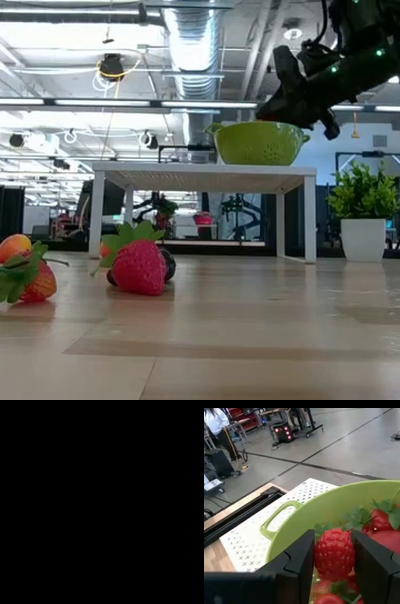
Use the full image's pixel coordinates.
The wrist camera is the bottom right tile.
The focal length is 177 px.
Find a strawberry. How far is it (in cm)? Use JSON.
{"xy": [333, 552], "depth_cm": 9.1}
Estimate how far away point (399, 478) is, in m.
2.028
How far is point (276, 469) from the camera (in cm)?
333.1
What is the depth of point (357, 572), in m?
0.092
